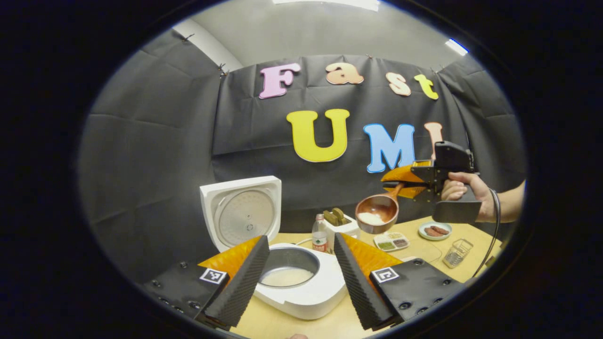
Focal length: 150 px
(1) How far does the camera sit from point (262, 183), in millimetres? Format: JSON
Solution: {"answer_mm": 398}
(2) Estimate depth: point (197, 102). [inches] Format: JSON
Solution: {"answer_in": 26.6}
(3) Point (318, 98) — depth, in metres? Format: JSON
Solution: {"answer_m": 0.791}
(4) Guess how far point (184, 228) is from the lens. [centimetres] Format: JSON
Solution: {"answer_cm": 55.4}
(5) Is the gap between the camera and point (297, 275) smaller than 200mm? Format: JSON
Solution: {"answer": false}
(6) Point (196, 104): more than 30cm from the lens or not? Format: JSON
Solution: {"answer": true}
